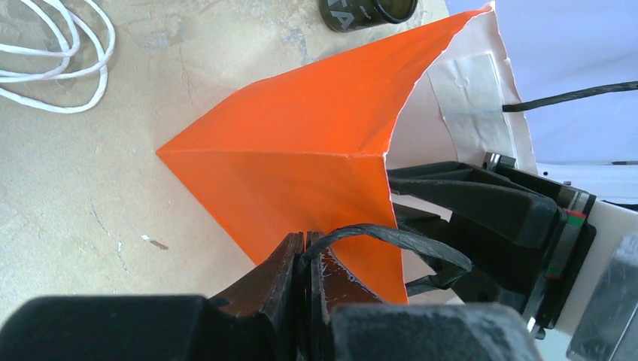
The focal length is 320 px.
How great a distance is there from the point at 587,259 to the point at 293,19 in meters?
0.37

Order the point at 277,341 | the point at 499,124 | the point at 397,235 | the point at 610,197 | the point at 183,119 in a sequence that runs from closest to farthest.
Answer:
1. the point at 277,341
2. the point at 397,235
3. the point at 499,124
4. the point at 183,119
5. the point at 610,197

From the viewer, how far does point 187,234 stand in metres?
0.33

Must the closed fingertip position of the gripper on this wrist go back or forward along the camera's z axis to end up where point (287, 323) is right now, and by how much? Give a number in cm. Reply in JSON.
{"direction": "back", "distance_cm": 6.4}

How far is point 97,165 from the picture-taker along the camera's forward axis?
0.27 m

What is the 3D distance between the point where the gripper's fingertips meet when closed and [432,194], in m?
0.07

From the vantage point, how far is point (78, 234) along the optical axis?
270 mm

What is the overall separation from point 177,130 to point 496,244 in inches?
11.34

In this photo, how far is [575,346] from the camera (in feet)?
0.41

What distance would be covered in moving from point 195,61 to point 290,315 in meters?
0.30

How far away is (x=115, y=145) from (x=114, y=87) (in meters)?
0.05

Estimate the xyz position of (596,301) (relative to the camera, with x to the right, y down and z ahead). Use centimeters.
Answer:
(10.2, 4.4, 12.0)

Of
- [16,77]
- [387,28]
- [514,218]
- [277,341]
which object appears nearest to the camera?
[277,341]

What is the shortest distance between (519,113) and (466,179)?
4.9 cm

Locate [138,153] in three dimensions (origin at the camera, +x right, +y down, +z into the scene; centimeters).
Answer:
(-17.0, -2.7, 29.4)

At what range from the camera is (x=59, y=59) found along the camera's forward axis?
251 millimetres

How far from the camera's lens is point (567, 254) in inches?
5.44

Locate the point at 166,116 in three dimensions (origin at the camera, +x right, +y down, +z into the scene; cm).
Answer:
(-15.0, -6.4, 30.7)

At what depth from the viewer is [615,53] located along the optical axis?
536mm

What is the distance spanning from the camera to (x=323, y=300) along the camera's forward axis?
7.4 cm

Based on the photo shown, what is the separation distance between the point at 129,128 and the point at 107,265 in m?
0.12

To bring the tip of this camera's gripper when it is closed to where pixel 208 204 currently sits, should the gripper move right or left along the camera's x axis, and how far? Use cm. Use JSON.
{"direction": "left", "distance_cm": 10.4}

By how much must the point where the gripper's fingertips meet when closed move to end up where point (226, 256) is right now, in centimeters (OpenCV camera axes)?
(-10.0, 5.6, 20.9)

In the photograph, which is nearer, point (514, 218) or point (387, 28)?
point (514, 218)

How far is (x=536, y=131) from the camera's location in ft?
2.37

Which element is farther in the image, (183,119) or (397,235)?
(183,119)
